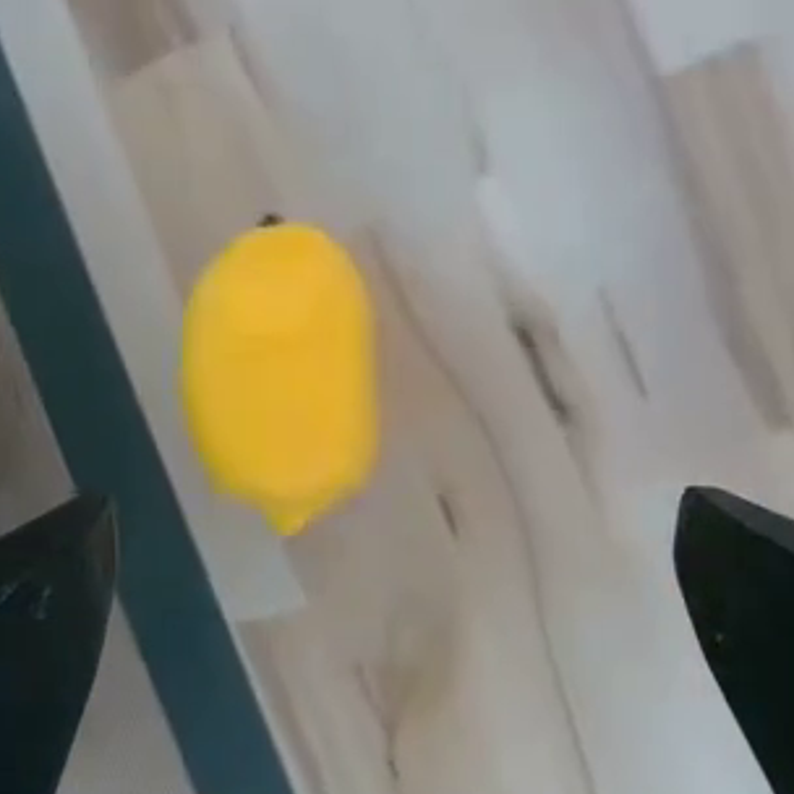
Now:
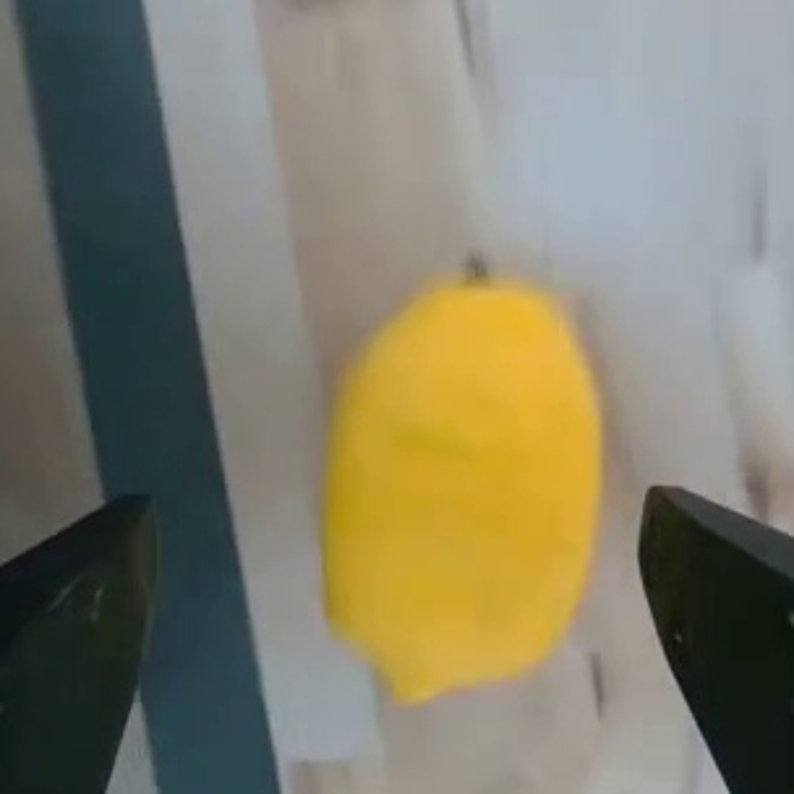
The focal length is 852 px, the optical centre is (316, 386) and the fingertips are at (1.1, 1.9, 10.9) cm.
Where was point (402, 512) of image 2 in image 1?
[239, 393]
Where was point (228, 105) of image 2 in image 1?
[93, 153]
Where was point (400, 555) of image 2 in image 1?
[241, 420]
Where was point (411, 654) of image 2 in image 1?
[272, 490]
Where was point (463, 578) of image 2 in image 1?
[285, 426]
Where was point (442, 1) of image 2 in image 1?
[226, 48]
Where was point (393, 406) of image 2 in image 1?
[218, 324]
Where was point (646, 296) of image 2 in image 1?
[412, 215]
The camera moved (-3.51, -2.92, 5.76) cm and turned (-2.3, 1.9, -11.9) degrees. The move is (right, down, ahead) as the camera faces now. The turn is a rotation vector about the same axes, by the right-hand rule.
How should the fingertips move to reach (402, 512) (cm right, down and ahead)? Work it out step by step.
Same point in image 1: (239, 393)
Lens distortion: small
Without the rotation = (239, 393) rotated by (2.3, -1.9, 11.9) degrees = (214, 340)
Disparity in x = 214 − 402 = -188 px
Pixels from centre = 214 − 316 = -102 px
Depth = (focal length × move right − pixels from centre × move ahead) ÷ disparity = (852 × (-3.51) − (-102) × 5.76) ÷ (-188) = (-2990.52 − (-587.52)) ÷ (-188) = -2403 ÷ (-188) = 12.8 cm
Right of the camera = (x − centre x) × depth ÷ focal length = (402 − 316) × 12.8 ÷ 852 = 1.3 cm
Down from the camera = (y − centre y) × depth ÷ focal length = (512 − 386) × 12.8 ÷ 852 = 1.9 cm
From the fingertips = (right, down, depth) − fingertips = (1.3, 1.9, 12.8) − (1.1, 1.9, 10.9) = (0.2, 0.0, 1.9) cm
If I closed now, would that point be between the fingertips? no
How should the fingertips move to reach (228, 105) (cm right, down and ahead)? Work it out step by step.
Same point in image 1: (93, 153)
Lens distortion: small
Without the rotation = (93, 153) rotated by (2.3, -1.9, 11.9) degrees = (117, 69)
Disparity in x = 117 − 228 = -111 px
Pixels from centre = 117 − 316 = -199 px
Depth = (focal length × move right − pixels from centre × move ahead) ÷ disparity = (852 × (-3.51) − (-199) × 5.76) ÷ (-111) = (-2990.52 − (-1146.24)) ÷ (-111) = -1844.28 ÷ (-111) = 16.6 cm
Right of the camera = (x − centre x) × depth ÷ focal length = (228 − 316) × 16.6 ÷ 852 = -1.7 cm
Down from the camera = (y − centre y) × depth ÷ focal length = (105 − 386) × 16.6 ÷ 852 = -5.5 cm
From the fingertips = (right, down, depth) − fingertips = (-1.7, -5.5, 16.6) − (1.1, 1.9, 10.9) = (-2.8, -7.4, 5.7) cm
If I closed now, would that point be between the fingertips? no
